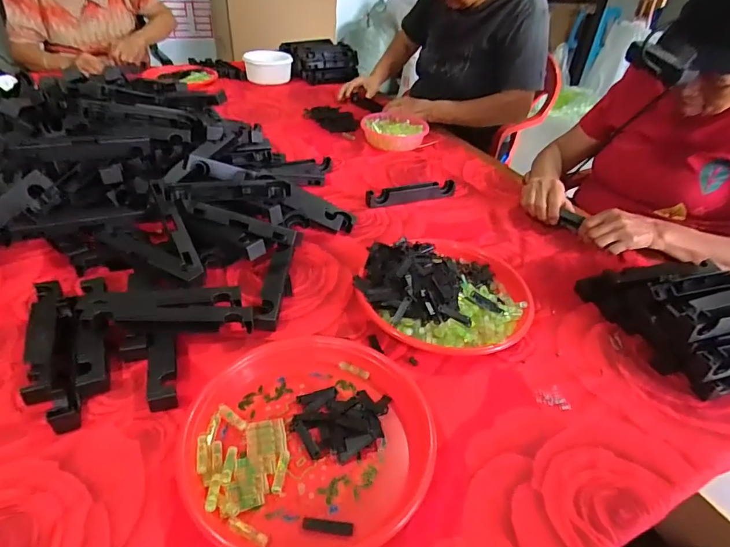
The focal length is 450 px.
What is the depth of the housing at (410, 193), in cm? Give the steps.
Opposite edges: (365, 200), (455, 187)
Real size ≈ 18.5 cm
Size in pixels = sqrt((455 - 365)^2 + (200 - 187)^2) = 91 px
Depth = focal length * real size / size in pixels = 450 * 18.5 / 91 = 91.5 cm
